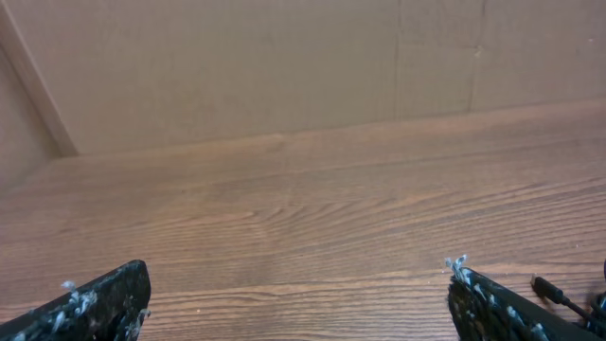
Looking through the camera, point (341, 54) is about 55.5 centimetres away.
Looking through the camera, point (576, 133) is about 47.7 centimetres away.
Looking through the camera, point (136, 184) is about 50.7 centimetres away.
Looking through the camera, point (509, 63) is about 56.3 centimetres away.
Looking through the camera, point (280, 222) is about 38.0 centimetres away.
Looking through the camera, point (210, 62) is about 55.9 centimetres away.
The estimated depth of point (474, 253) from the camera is 30.3 centimetres.
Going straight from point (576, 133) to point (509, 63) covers 16.9 centimetres.
